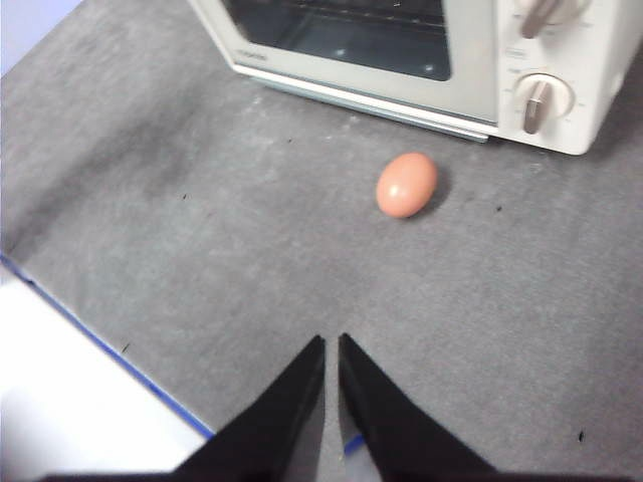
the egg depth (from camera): 14 inches
